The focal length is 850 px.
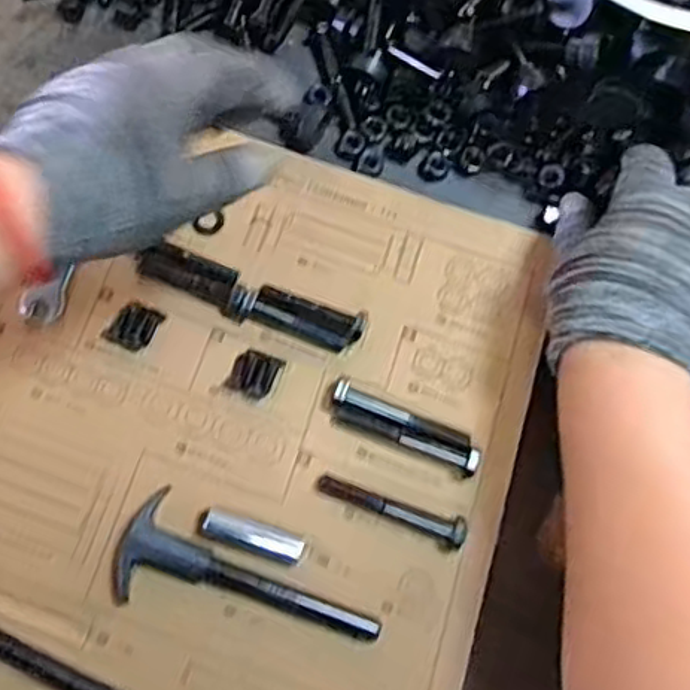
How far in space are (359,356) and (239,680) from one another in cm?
17.4

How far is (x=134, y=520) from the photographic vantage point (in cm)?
42.6

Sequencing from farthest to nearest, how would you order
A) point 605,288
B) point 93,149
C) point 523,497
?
point 523,497 → point 605,288 → point 93,149

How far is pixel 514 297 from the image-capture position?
49.6 centimetres

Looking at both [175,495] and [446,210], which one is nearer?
[175,495]

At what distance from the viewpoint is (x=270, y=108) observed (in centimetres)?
37.9

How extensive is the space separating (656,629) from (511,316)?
0.596 feet

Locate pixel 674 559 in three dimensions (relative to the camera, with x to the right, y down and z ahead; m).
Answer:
(0.129, 0.084, 0.372)

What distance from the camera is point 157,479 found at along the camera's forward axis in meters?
0.439

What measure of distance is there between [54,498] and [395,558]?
17.8 cm

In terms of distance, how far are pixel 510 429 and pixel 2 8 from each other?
0.393 meters

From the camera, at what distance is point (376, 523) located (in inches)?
17.97

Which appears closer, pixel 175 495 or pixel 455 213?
pixel 175 495

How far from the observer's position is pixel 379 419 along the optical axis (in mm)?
467

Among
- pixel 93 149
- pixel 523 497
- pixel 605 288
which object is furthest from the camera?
pixel 523 497

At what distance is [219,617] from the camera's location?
0.429m

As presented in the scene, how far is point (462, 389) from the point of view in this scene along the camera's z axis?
0.480 meters

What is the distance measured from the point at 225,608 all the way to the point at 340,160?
0.260m

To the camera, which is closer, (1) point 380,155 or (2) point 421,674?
(2) point 421,674

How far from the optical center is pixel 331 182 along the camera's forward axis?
1.631 ft

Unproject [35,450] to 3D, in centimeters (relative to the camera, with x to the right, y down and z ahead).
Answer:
(-16.2, 5.5, 43.0)

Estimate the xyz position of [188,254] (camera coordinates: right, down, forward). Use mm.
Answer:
(-88, -51, 464)

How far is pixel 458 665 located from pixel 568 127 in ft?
0.986
